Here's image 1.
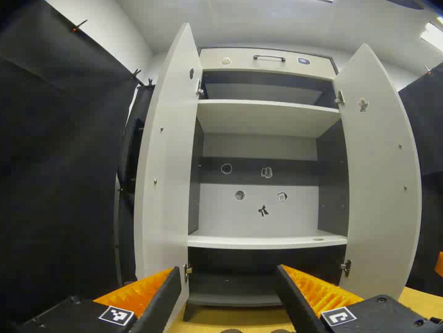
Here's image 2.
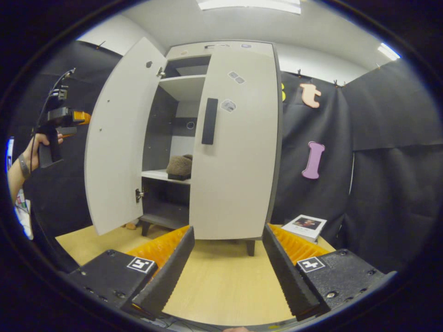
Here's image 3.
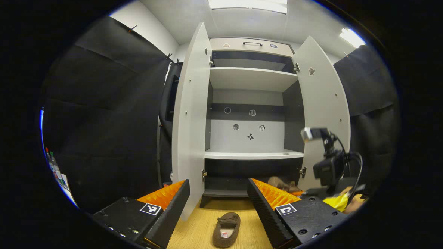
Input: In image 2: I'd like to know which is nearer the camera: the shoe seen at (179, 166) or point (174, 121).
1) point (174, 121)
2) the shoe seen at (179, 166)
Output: 2
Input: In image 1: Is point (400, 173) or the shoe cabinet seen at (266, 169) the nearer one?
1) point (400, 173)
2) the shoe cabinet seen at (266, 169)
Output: 1
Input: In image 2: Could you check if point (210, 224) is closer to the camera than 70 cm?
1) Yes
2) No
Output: 1
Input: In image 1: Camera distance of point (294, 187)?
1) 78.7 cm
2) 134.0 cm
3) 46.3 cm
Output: 1
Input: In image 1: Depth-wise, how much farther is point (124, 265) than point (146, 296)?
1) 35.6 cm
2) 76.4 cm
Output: 2
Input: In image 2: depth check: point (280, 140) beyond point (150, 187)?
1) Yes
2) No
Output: 2
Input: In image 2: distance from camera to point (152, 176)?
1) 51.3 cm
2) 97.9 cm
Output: 1
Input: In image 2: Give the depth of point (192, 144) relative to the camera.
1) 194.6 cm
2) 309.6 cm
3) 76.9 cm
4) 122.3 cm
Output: 3
